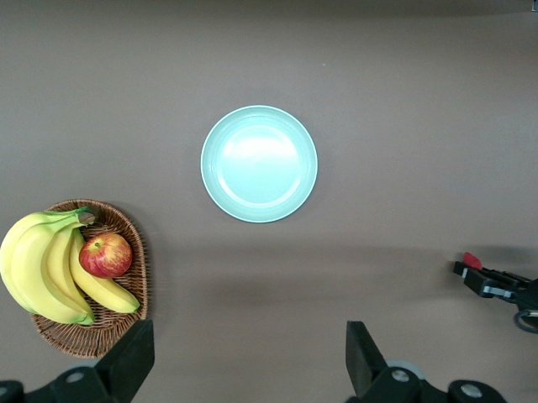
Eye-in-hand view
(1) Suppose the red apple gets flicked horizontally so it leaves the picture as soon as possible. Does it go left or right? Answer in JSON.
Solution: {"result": "left"}
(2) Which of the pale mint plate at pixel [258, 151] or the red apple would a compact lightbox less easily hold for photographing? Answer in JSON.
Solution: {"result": "the pale mint plate"}
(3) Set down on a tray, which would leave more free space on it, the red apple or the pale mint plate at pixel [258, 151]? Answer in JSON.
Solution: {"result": "the red apple"}
